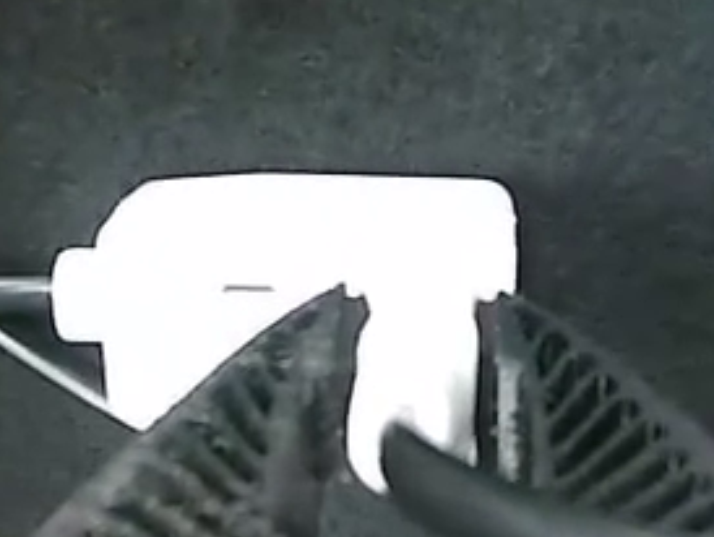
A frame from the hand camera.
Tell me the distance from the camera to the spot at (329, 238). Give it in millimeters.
135 millimeters

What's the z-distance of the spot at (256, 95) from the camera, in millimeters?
143 millimeters

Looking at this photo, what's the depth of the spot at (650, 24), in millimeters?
133 millimeters

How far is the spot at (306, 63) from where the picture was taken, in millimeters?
141 millimeters

